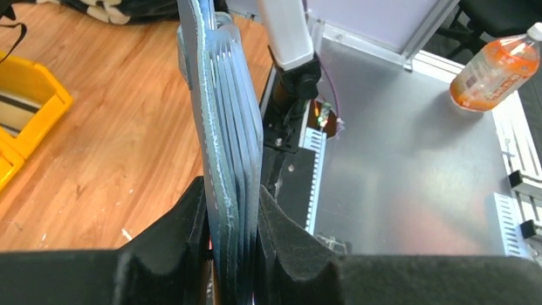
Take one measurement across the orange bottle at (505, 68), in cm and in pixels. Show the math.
Physical size ≈ 10.1 cm
Edges: (484, 47), (521, 84)
Size in pixels = √((521 − 484)² + (84 − 47)²) = 52 px
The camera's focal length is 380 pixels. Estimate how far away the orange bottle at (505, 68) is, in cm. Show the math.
Distance from the camera = focal length × physical size ÷ size in pixels = 380 × 10.1 ÷ 52 = 73.8 cm
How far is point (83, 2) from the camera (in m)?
0.711
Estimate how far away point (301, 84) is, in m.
0.576
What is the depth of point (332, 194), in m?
0.617
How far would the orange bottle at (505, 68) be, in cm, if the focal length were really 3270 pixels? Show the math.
Distance from the camera = focal length × physical size ÷ size in pixels = 3270 × 10.1 ÷ 52 = 635.1 cm
